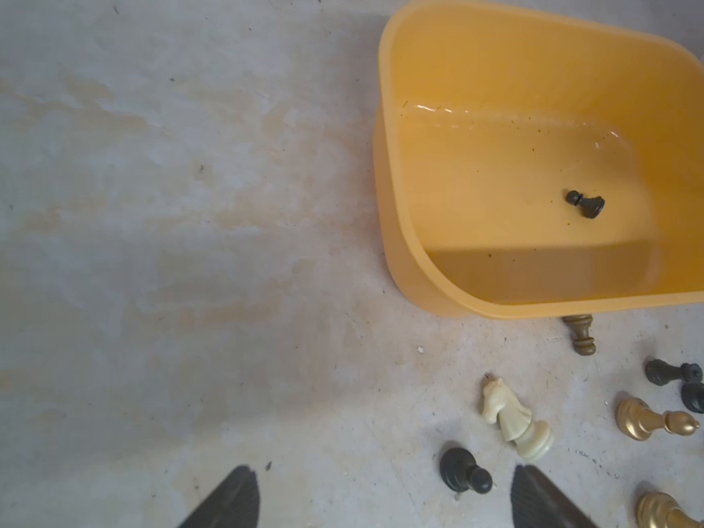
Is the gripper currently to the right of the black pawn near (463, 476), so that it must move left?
no
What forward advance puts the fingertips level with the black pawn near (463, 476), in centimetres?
5.2cm
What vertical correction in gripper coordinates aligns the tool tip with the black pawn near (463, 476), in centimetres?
down: 7.6cm
